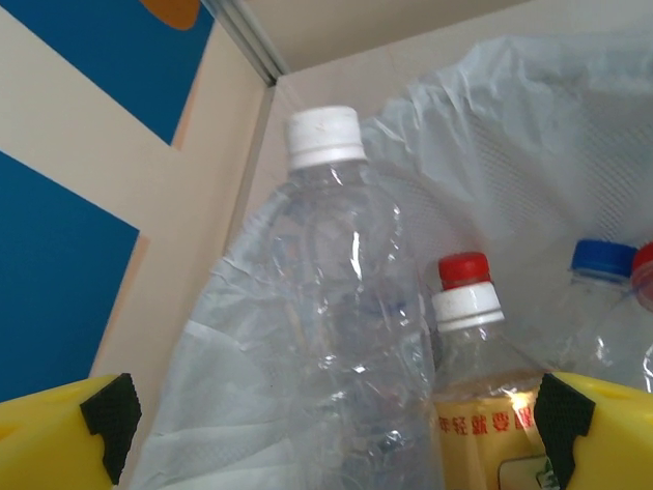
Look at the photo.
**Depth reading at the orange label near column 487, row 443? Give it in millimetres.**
156 millimeters

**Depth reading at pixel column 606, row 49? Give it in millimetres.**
138 millimeters

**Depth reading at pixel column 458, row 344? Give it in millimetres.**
185 millimeters

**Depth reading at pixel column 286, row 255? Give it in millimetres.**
202 millimeters

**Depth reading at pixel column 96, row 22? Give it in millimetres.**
449 millimeters

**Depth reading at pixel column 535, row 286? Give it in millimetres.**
224 millimeters

